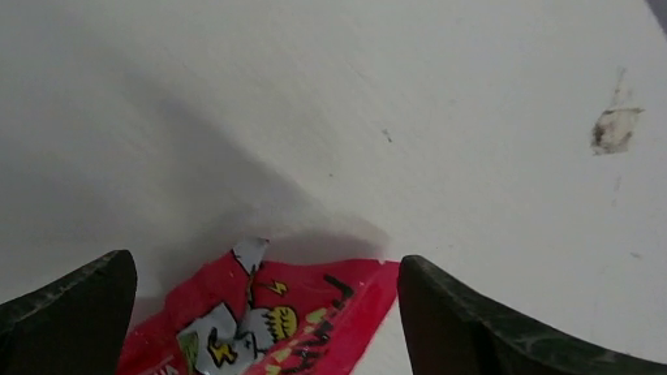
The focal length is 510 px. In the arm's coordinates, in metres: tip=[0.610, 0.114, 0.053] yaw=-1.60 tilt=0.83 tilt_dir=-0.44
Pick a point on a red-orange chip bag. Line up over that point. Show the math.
Red-orange chip bag: at (237, 371)
Spot straight below the gripper: (245, 254)
Error right in the image ≈ -0.008 m
Error up in the image ≈ -0.030 m
Image right, in the arm's axes = (cos(yaw), sin(yaw)) = (cos(-1.60), sin(-1.60)) = (-0.029, -1.000)
Image up, in the arm's axes = (-sin(yaw), cos(yaw)) = (1.000, -0.029)
Move = error right · image right + error up · image up = -0.008 · (-0.029, -1.000) + (-0.030) · (1.000, -0.029) = (-0.030, 0.009) m
Target = tip + move = (0.610, 0.114) + (-0.030, 0.009) = (0.580, 0.123) m
Distance to move = √((-0.030)² + 0.009²) = 0.031 m
Lined up before the move (within 0.02 m)? 0.031 ≥ 0.02, so no
